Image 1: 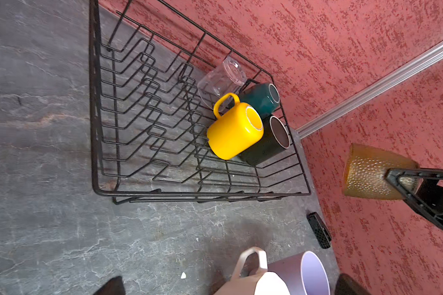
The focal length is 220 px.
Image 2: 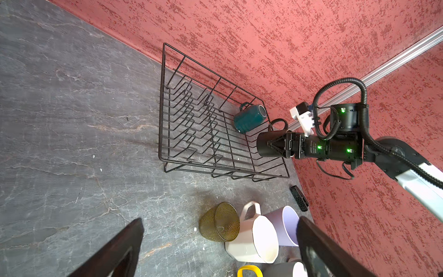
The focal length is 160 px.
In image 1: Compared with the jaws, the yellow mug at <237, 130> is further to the right in the image.
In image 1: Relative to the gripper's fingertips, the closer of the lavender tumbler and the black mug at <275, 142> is the lavender tumbler.
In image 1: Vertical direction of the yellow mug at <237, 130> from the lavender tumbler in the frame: up
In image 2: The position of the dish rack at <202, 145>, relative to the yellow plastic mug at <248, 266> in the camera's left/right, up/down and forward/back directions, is 12 cm left, 24 cm up and 15 cm forward.
